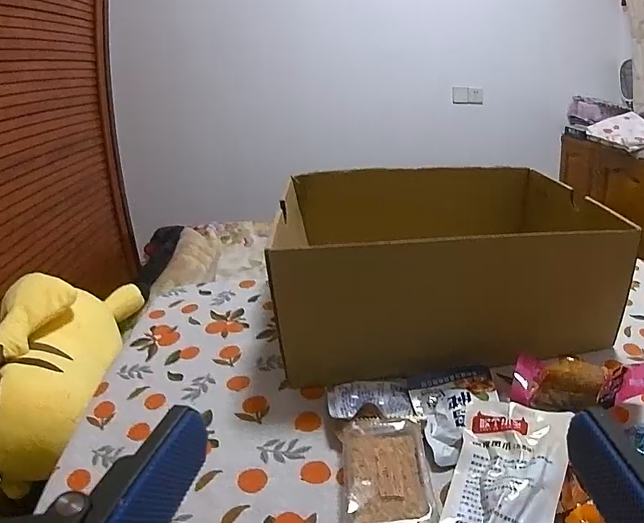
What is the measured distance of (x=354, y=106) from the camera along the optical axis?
82.06 inches

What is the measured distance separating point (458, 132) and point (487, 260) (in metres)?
2.052

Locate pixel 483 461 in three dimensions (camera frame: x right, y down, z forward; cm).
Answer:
(9.4, 12.1, 22.8)

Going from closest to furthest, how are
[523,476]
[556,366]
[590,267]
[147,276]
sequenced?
[523,476] < [556,366] < [590,267] < [147,276]

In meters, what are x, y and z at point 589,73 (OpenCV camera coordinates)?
(1.468, -1.110, 1.958)

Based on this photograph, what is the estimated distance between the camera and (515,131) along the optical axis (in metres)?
2.123

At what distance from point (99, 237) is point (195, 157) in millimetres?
1146

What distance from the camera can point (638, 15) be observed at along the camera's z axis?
148.8 centimetres

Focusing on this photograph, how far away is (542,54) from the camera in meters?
1.941

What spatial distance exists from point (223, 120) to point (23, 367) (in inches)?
72.80

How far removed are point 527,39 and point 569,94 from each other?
1.319ft

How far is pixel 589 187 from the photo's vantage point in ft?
6.263

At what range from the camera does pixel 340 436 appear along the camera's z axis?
0.264 m

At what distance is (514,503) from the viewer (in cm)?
18.9

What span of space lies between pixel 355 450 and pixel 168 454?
189 mm

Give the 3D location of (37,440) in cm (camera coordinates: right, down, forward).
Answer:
(-35.0, 20.2, 40.3)

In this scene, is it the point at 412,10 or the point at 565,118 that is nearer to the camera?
the point at 412,10

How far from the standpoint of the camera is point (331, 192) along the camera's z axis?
0.510 m

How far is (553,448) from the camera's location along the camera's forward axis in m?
0.217

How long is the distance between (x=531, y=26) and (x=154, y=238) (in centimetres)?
208.8

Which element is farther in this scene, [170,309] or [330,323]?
[170,309]

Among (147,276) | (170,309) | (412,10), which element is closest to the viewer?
(170,309)

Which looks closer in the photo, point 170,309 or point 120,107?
point 170,309
